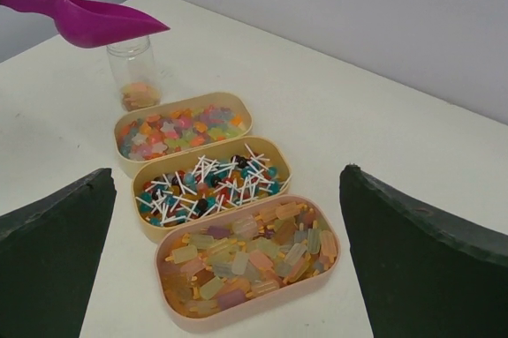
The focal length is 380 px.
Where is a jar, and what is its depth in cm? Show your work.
Location: (131, 53)
Edge pixels: (114, 79), (155, 69)
Size in the image = √((155 − 114)² + (79 − 69)²) = 42 px
Actual size ≈ 6.2 cm
Distance from the camera = focal length × actual size ÷ size in the image = 380 × 6.2 ÷ 42 = 56.1 cm
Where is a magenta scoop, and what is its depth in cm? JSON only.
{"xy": [97, 24], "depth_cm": 34.5}
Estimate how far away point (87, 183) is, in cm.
12.2
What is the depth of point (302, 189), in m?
0.500
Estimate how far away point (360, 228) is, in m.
0.127
